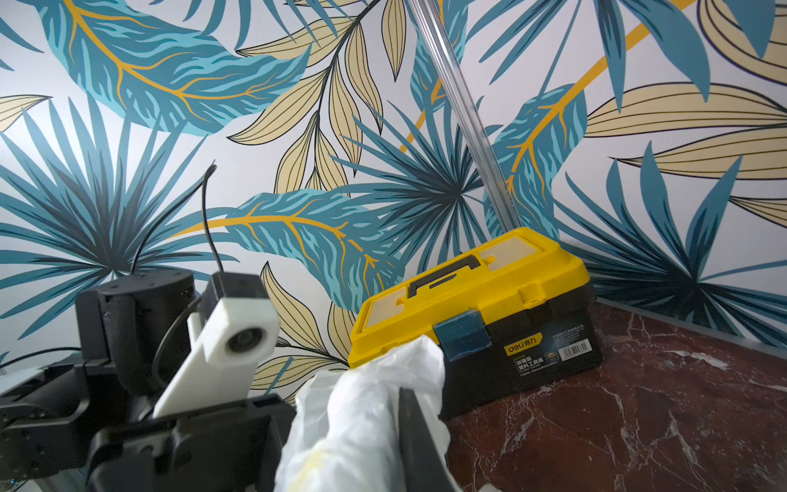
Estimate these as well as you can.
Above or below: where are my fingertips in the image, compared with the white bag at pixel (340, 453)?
Above

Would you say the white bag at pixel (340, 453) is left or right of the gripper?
Left

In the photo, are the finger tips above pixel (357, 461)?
Yes

